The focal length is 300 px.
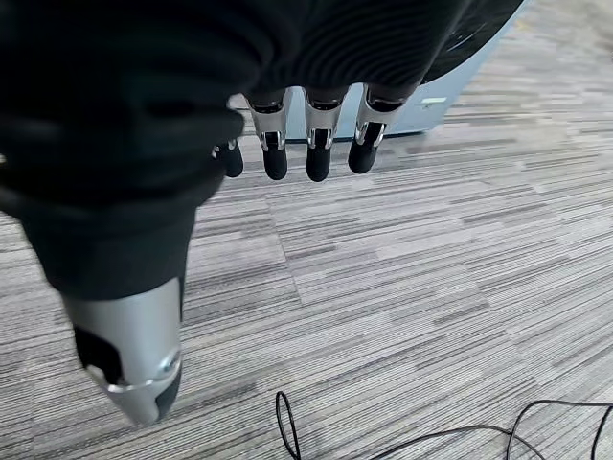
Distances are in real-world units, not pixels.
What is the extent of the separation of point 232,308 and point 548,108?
150.6 cm

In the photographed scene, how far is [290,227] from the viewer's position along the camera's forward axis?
0.710 metres

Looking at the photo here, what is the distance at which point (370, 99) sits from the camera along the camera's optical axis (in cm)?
12.4

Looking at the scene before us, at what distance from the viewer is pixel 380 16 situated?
67 millimetres

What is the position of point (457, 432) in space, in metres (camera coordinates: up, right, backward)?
(-0.348, 0.307, -0.557)

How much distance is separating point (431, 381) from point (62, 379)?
0.663 metres

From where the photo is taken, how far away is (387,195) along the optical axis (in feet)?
2.696

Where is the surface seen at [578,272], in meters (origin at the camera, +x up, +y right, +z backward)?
(-0.075, 0.777, -0.810)

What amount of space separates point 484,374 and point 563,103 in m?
1.354

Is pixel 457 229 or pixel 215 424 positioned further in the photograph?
pixel 457 229

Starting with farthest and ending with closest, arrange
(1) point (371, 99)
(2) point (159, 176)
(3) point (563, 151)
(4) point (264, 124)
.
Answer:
(3) point (563, 151) > (4) point (264, 124) > (1) point (371, 99) > (2) point (159, 176)

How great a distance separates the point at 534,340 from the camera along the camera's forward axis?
2.227 feet

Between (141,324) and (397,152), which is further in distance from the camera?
(397,152)

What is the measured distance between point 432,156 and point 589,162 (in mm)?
673

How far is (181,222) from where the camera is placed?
7.5 cm

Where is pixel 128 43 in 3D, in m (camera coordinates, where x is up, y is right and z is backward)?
(0.031, -0.025, -0.047)

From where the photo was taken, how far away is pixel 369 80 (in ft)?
0.281

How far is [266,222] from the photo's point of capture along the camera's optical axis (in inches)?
27.75

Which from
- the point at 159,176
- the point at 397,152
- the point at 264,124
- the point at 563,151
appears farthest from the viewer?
the point at 563,151

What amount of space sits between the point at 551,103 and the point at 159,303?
174.7cm

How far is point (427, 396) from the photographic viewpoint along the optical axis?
22.77 inches

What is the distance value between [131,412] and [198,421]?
1.599ft

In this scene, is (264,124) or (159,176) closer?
(159,176)
